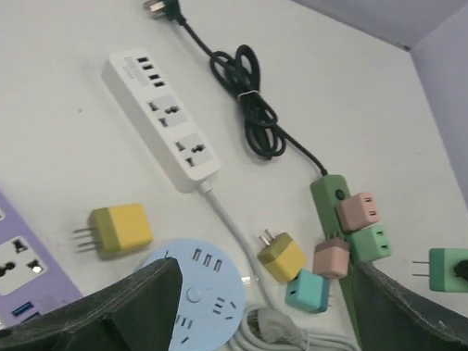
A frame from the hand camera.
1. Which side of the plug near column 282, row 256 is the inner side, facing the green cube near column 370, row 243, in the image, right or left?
right
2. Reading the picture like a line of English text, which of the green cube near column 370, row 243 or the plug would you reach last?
the green cube
